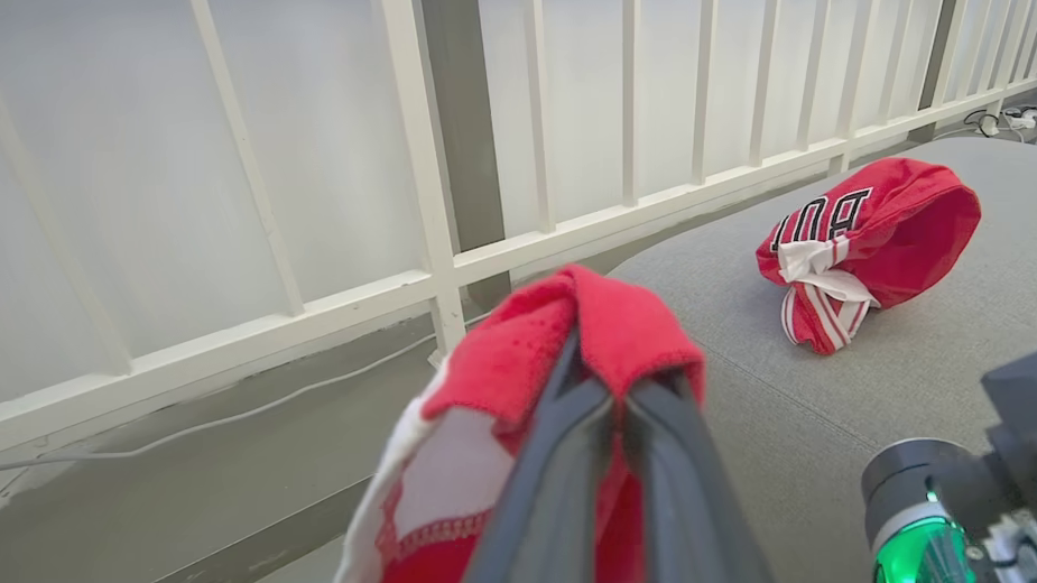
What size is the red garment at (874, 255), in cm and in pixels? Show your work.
Real size ≈ 12.6 cm
Endpoints: (830, 190), (905, 300)
Size in the image = √((905 − 830)² + (300 − 190)²) = 133 px
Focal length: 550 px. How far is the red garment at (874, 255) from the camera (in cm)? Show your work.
Distance = focal length × real size / size in the image = 550 × 12.6 / 133 = 52.1 cm
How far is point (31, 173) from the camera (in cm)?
49.9
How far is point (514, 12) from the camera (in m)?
0.963
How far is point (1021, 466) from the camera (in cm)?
9.1
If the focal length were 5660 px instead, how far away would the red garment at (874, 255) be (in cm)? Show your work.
Distance = focal length × real size / size in the image = 5660 × 12.6 / 133 = 536.2 cm
